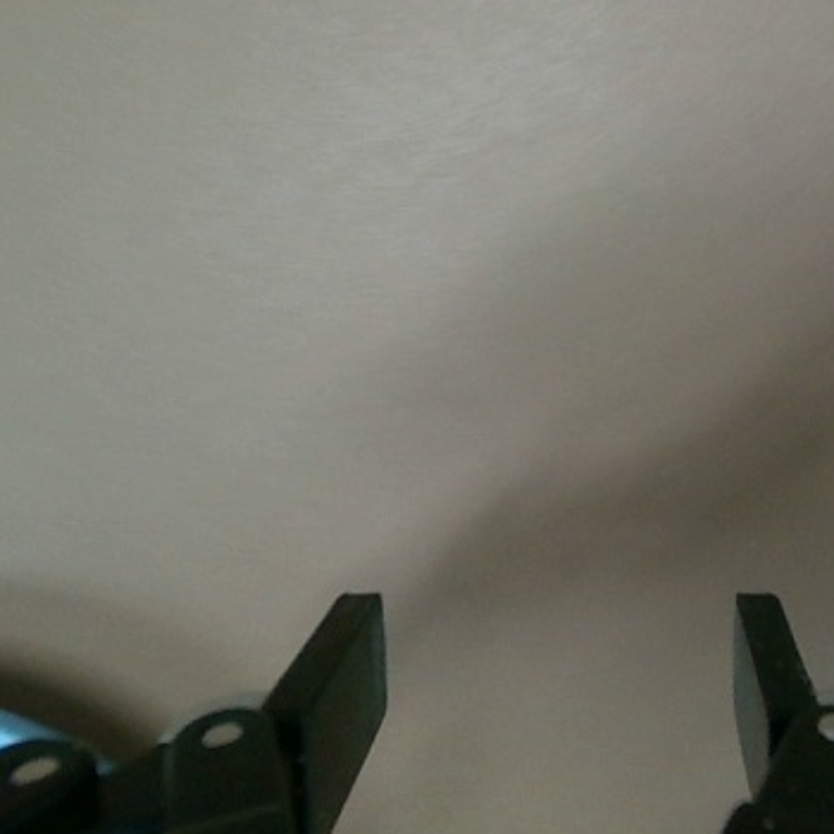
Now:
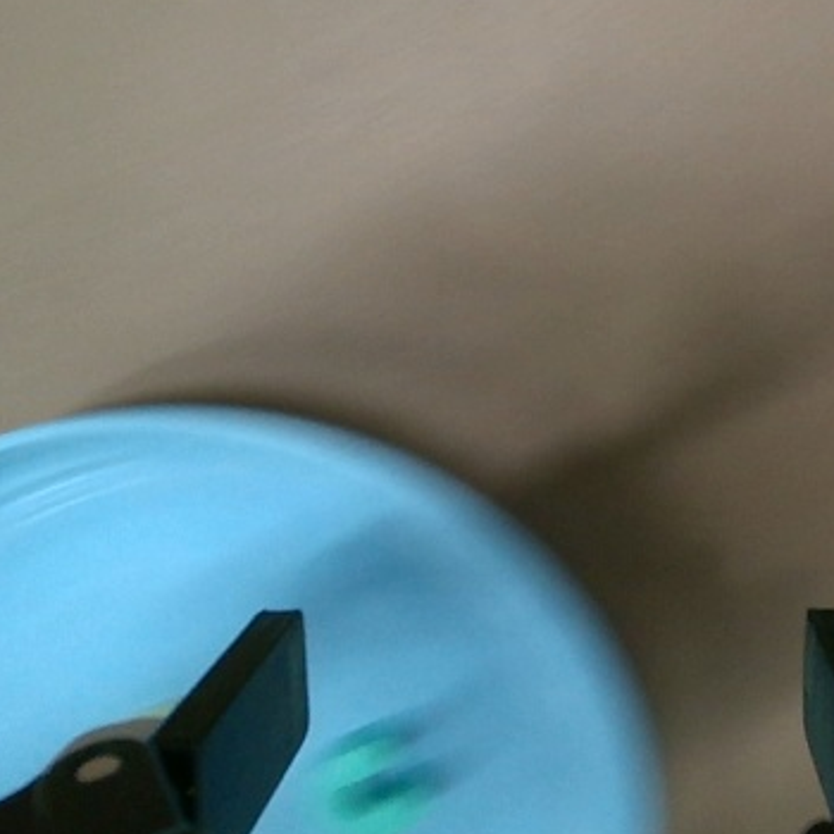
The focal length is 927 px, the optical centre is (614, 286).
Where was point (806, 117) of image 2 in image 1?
[337, 346]
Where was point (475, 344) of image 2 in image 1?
[79, 577]
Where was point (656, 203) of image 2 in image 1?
[216, 438]
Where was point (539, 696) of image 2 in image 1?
out of view
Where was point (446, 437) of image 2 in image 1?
[68, 659]
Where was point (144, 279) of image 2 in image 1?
out of view
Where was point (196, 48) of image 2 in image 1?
out of view
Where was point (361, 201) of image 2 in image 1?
out of view
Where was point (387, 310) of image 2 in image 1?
out of view
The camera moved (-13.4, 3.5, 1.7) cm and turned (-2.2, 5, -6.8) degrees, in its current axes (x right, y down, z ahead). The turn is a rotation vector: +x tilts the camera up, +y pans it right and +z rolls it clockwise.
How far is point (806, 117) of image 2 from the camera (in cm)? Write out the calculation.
In image 1: (337, 346)
Lens distortion: small
Corrected for the turn = (337, 346) rotated by (2.2, -5, 6.8) degrees = (244, 273)
Parallax in x = 244 - 806 = -562 px
Pixels from centre = 244 - 614 = -370 px
Depth = (focal length * move right - pixels from centre * move ahead) / parallax = (927 * (-13.4) - (-370) * 1.7) / (-562) = (-12421.8 - (-629)) / (-562) = -11792.8 / (-562) = 21.0 cm
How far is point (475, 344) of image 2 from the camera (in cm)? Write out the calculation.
In image 1: (79, 577)
Lens distortion: small
Corrected for the turn = (79, 577) rotated by (2.2, -5, 6.8) degrees = (-59, 481)
Parallax in x = -59 - 475 = -534 px
Pixels from centre = -59 - 614 = -673 px
Depth = (focal length * move right - pixels from centre * move ahead) / parallax = (927 * (-13.4) - (-673) * 1.7) / (-534) = (-12421.8 - (-1144.1)) / (-534) = -11277.7 / (-534) = 21.1 cm
